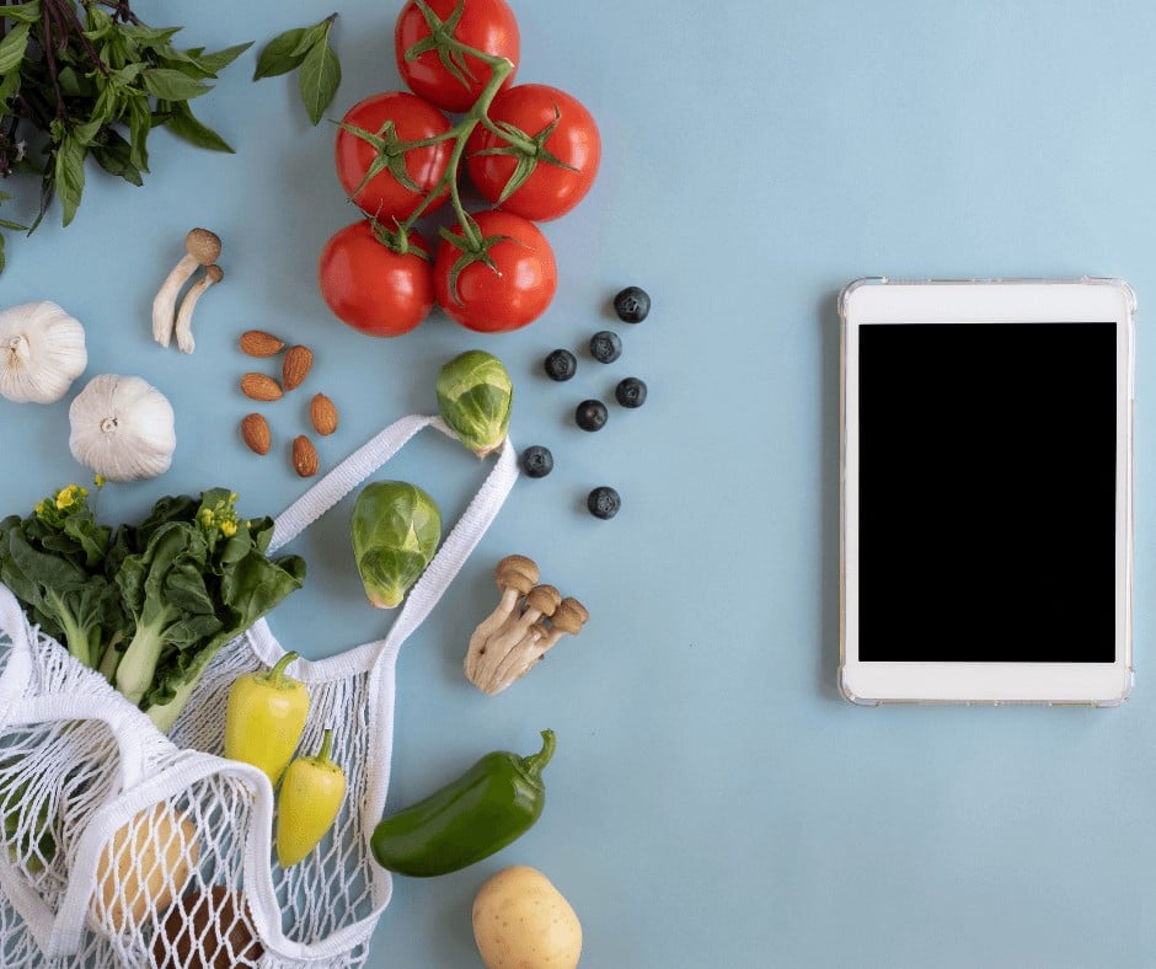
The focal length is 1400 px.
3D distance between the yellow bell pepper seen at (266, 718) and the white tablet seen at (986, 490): 36.0 centimetres
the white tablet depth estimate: 67.7 centimetres
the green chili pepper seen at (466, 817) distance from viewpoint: 65.7 centimetres
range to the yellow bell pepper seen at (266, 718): 65.3 centimetres
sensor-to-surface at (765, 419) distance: 69.3 centimetres
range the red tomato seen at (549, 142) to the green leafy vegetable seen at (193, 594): 26.4 centimetres
